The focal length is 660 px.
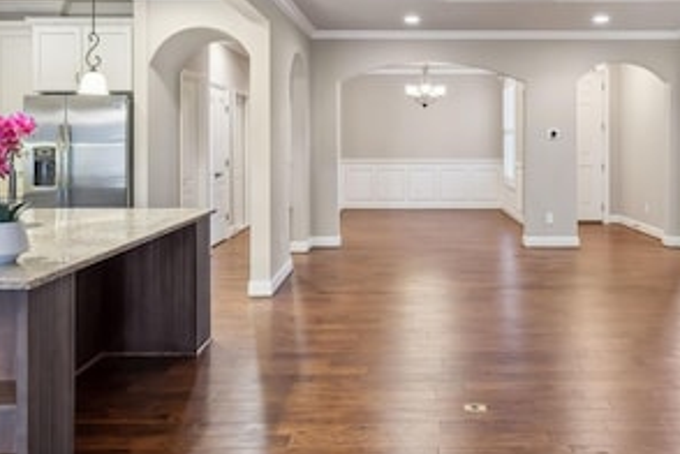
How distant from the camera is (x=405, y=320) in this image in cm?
505

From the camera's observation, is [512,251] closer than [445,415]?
No

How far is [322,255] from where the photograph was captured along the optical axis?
7.77 metres

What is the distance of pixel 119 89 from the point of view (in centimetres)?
602

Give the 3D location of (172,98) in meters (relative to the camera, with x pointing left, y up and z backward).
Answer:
(1.56, 1.24, -6.34)

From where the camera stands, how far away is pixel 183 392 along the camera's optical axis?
381 centimetres

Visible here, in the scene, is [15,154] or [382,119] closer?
[15,154]

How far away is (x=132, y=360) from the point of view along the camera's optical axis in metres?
4.37

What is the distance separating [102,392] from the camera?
384 centimetres

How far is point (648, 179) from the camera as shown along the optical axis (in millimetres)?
8617

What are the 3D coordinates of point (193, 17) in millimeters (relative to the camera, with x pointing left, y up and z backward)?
(1278, 1860, -5808)

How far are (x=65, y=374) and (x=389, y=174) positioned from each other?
9878 mm

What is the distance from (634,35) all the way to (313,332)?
542 cm

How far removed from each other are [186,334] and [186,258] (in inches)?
18.6

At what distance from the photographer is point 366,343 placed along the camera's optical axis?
453cm

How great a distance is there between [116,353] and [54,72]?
3.05 m

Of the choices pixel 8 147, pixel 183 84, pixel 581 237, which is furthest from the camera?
pixel 581 237

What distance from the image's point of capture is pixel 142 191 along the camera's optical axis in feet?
20.1

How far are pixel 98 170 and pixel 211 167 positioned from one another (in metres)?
2.09

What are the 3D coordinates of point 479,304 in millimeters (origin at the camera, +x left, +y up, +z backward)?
(-1156, -609, -5452)

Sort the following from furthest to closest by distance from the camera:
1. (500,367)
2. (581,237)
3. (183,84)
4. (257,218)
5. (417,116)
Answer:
(417,116)
(581,237)
(183,84)
(257,218)
(500,367)

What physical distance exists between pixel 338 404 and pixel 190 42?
403 cm

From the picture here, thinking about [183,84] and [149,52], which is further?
[183,84]
